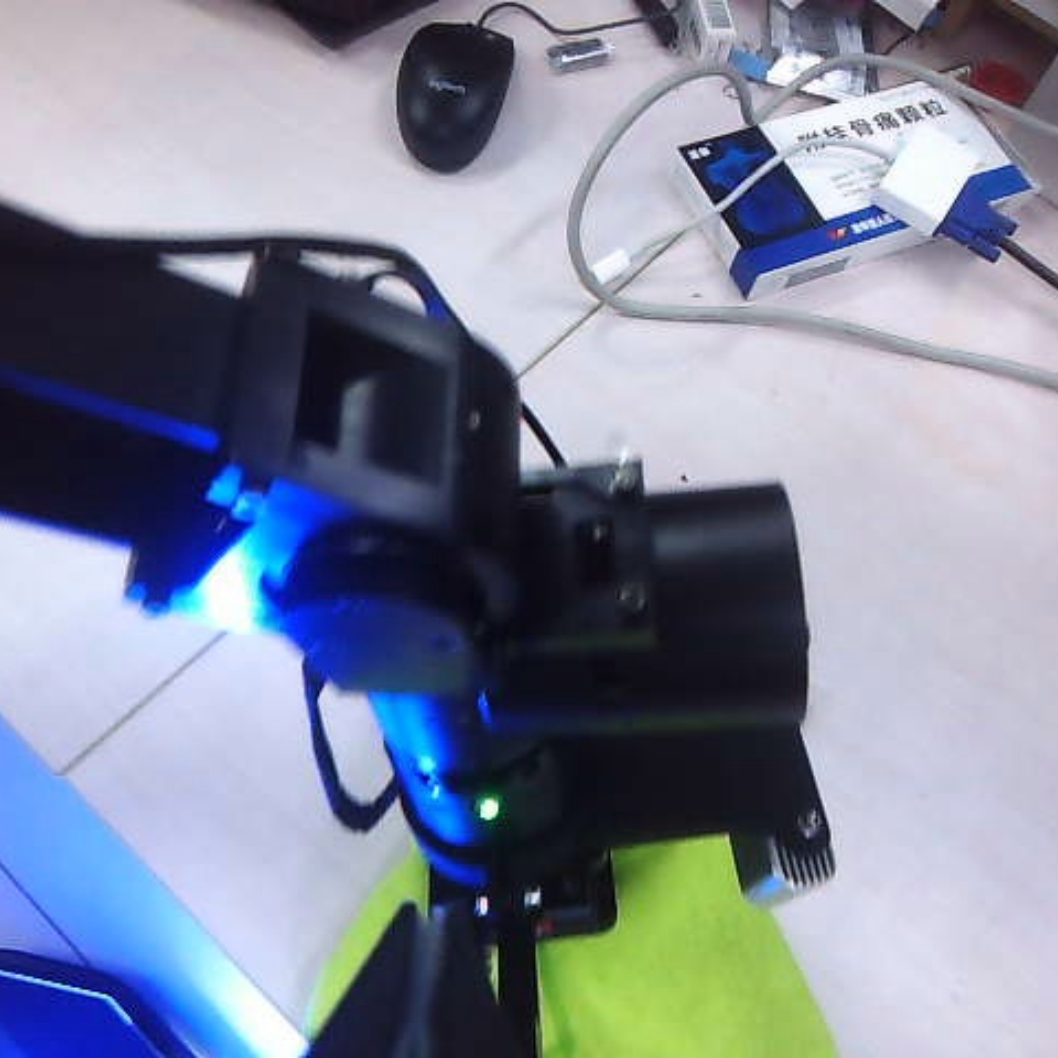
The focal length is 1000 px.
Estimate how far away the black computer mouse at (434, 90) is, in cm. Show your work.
Physical size ≈ 5.8 cm
Edges: (399, 79), (500, 112)
Size in pixels = √((500 - 399)² + (112 - 79)²) = 106 px
Depth = focal length · physical size / size in pixels = 1000 · 5.8 / 106 = 54.7 cm
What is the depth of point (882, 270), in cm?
57.0
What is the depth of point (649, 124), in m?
0.603
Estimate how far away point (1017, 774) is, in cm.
44.6
